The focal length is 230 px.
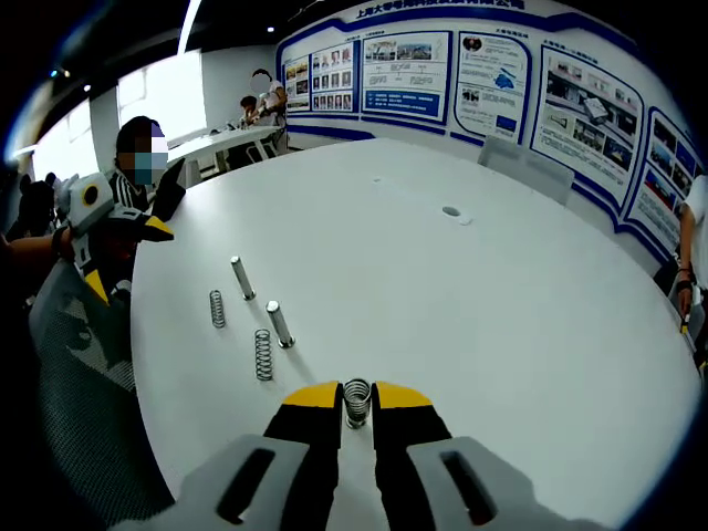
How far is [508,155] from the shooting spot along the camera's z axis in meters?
0.725

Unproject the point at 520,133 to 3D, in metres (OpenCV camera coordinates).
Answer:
(1.344, -1.156, 1.318)

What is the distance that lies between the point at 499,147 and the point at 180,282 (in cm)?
111.7

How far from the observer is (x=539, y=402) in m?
0.159

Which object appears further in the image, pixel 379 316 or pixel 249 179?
pixel 249 179

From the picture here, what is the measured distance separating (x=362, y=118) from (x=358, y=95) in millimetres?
335

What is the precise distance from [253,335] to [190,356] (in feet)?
0.269

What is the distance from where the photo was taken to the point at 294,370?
19.9cm

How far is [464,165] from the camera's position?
30.58 inches

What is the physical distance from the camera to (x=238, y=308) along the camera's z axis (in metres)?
0.251

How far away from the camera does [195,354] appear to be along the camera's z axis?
7.79 inches

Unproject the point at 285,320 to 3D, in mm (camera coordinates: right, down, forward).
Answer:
(-79, 52, 242)

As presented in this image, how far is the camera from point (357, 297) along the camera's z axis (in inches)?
10.65

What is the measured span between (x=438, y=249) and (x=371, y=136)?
2802 mm

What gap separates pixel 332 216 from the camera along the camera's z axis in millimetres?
413

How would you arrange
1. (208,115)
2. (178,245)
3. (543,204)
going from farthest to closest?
(208,115) > (543,204) > (178,245)

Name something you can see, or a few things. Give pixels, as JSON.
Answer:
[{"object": "spring", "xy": [356, 398]}]

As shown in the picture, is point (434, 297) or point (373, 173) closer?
point (434, 297)
